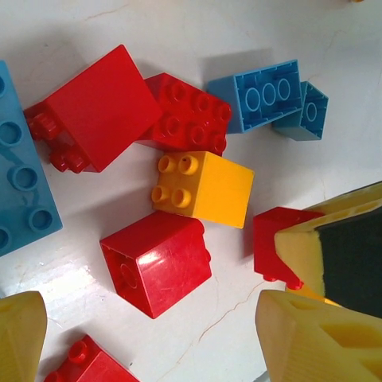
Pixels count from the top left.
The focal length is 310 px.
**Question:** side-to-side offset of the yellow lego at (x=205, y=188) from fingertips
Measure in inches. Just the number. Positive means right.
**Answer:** 1.0

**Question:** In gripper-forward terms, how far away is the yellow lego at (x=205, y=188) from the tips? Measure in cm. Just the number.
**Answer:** 6.3

